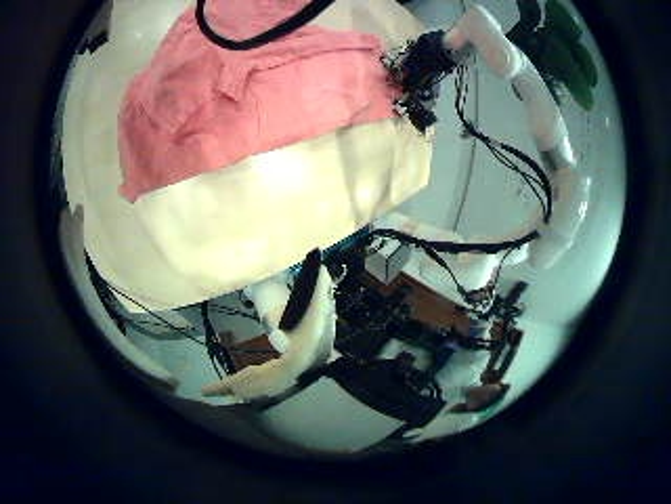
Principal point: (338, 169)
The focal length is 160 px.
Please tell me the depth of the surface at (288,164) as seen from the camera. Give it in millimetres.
286 millimetres
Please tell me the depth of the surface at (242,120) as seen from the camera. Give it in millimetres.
191 millimetres
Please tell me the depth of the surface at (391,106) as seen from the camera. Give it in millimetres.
429 millimetres
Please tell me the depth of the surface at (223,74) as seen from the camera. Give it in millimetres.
141 millimetres
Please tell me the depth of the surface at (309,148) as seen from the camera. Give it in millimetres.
306 millimetres
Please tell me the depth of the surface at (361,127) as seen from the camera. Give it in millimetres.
380 millimetres
